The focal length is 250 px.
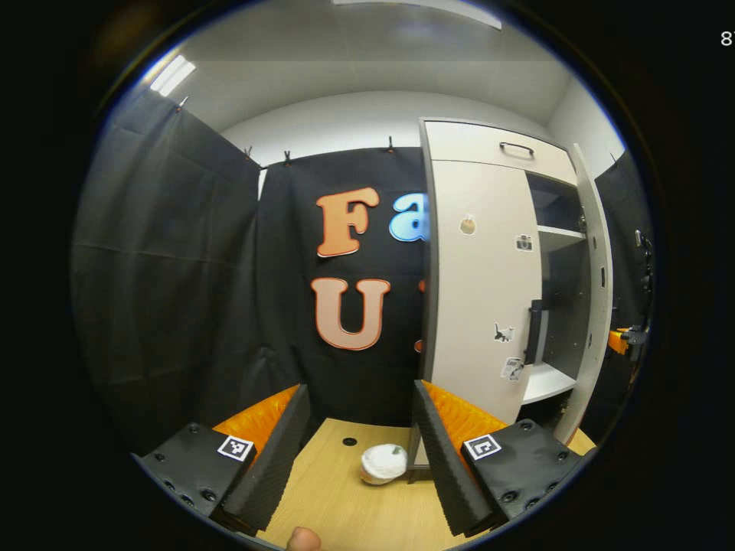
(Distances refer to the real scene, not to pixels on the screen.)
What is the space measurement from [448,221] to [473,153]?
0.728ft

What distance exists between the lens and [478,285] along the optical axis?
45.0 centimetres

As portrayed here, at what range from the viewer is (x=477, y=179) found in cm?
46.2

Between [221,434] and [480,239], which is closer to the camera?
[221,434]

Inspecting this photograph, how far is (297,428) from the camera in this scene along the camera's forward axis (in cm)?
10.6

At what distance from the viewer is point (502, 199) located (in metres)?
0.453

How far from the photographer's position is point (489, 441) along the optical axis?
0.212 ft

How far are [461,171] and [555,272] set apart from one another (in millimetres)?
439

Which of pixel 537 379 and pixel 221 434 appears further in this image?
pixel 537 379

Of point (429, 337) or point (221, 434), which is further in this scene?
point (429, 337)

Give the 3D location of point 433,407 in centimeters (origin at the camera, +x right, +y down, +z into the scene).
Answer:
(3.5, 7.8, 10.7)

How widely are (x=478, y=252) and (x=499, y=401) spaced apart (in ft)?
1.264

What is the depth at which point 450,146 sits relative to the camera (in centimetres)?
47.9

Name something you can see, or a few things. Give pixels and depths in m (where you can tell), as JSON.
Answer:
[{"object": "pale shoe cabinet", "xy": [481, 145], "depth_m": 0.468}, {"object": "black handle", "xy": [535, 330], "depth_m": 0.414}, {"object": "wooden table", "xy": [328, 505]}]

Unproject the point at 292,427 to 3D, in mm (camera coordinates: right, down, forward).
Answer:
(-38, 89, 98)

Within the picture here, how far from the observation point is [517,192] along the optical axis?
0.450m

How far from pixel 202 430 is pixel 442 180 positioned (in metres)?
0.560

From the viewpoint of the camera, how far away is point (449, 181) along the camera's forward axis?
0.469 metres
